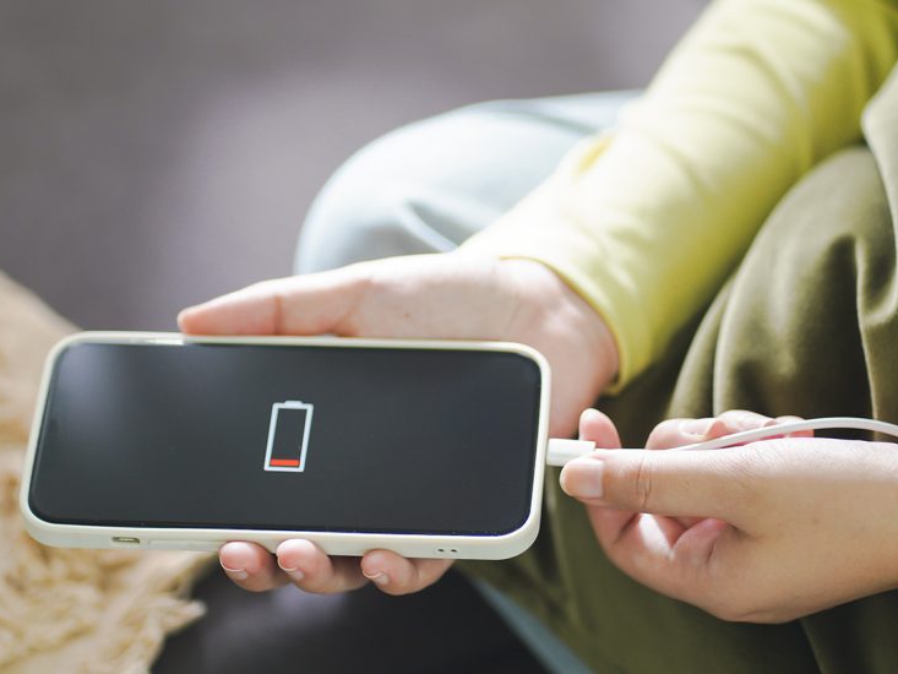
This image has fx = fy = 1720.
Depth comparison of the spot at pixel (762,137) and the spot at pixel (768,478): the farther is the spot at pixel (762,137).
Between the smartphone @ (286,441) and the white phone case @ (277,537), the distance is 30mm.
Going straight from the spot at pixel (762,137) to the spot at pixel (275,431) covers 193mm.
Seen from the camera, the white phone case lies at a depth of 492mm.
